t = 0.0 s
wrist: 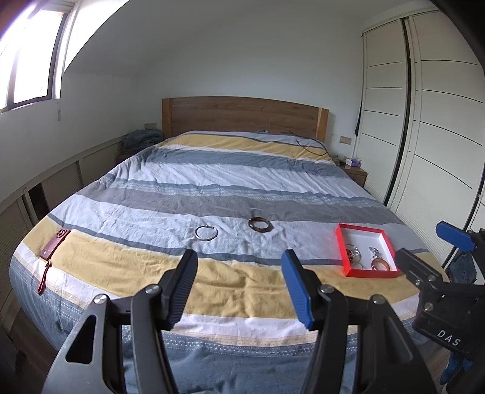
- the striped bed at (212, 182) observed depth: 0.89 m
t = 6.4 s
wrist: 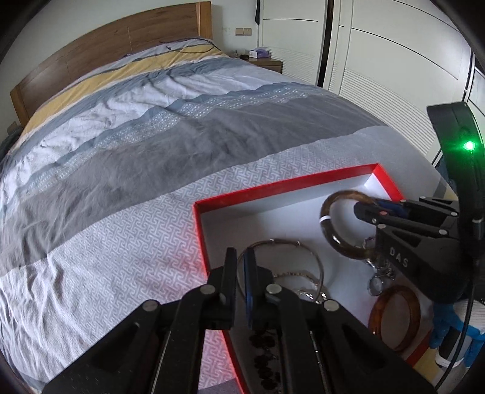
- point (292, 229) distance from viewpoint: 0.16 m
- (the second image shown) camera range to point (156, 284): 0.13 m
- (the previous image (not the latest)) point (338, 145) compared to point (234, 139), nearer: point (234, 139)
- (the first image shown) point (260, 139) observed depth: 1.63 m
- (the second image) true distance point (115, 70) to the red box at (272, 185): 1.23 m
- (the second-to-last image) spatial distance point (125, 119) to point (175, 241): 1.97 m
